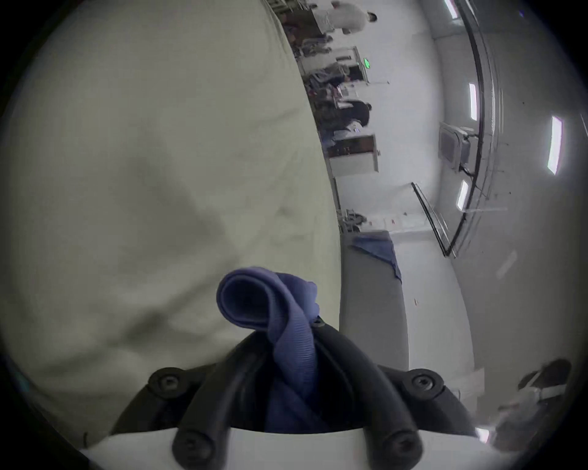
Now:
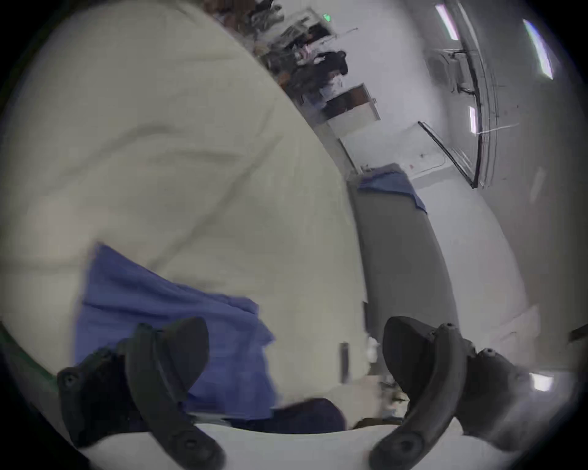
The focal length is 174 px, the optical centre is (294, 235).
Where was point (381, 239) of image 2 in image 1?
[360, 294]
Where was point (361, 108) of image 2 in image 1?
[364, 156]
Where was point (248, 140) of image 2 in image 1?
[309, 211]
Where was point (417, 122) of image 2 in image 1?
[410, 183]
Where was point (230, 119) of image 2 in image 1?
[303, 189]
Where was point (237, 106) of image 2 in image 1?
[306, 172]
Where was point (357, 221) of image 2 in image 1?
[342, 274]
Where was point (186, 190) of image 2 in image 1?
[287, 268]
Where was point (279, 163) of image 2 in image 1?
[318, 231]
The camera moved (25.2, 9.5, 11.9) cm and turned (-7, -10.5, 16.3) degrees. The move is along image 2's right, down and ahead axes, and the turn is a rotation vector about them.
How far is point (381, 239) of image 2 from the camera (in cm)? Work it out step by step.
Same point in image 1: (360, 294)
Lens distortion: too large to triangulate
Depth by eye ≈ 103.0 cm
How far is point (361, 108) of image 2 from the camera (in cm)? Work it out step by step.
Same point in image 1: (364, 156)
Lens distortion: too large to triangulate
Depth by eye ≈ 527.4 cm
